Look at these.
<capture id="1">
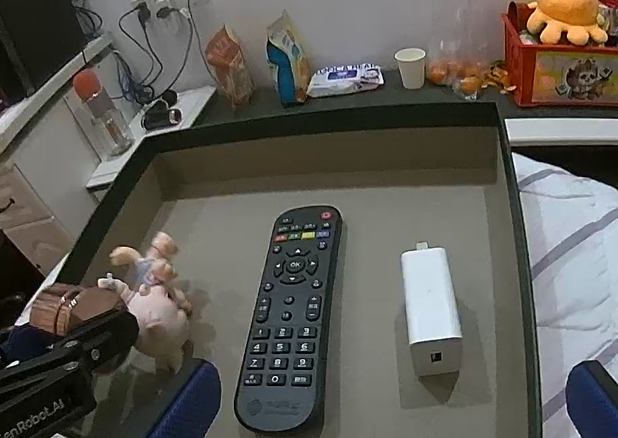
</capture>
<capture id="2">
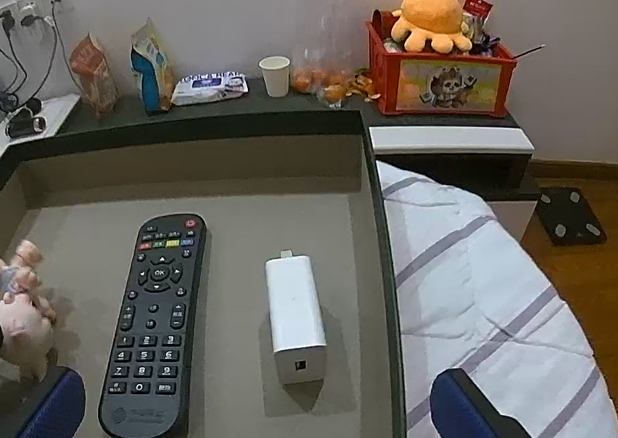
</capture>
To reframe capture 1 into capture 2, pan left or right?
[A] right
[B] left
A
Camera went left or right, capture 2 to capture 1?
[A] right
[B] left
B
